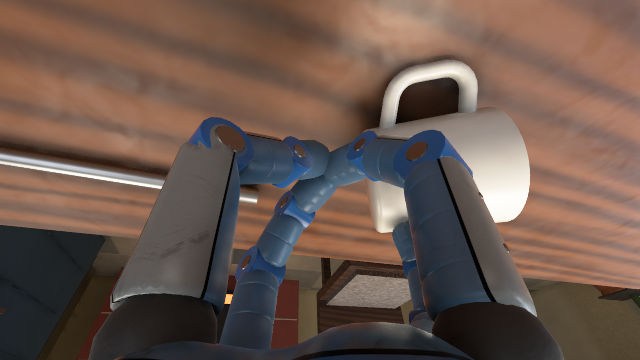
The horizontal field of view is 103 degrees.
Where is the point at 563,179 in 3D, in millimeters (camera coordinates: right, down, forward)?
(258, -1, 269)

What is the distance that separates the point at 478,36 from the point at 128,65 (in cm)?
22.5

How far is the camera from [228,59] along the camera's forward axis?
165 millimetres

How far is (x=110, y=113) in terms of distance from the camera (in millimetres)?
190

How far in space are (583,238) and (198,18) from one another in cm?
53.9

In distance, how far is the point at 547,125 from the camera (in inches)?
8.47

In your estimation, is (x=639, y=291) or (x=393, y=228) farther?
(x=639, y=291)

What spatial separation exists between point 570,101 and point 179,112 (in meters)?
0.302

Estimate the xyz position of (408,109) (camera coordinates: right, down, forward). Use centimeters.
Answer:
(6.9, -5.5, 19.8)

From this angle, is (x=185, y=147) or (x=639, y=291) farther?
(x=639, y=291)

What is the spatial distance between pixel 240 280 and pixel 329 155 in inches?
2.75

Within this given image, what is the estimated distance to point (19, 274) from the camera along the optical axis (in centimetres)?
115.7

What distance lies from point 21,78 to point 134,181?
95 millimetres

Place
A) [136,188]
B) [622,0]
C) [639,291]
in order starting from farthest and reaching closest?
[639,291] → [136,188] → [622,0]

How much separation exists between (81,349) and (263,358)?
2.652 metres

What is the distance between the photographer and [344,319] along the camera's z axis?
1.400m

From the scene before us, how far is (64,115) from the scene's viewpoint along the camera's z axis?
0.623ft

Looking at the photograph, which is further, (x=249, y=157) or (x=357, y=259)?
(x=357, y=259)

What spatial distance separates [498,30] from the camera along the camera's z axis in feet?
0.519

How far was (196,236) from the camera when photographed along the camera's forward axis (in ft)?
0.169

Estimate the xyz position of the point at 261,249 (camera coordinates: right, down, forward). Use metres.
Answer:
(-0.028, 0.033, 0.121)

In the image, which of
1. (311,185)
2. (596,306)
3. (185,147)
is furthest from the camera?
(596,306)

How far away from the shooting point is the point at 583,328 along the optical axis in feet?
8.578
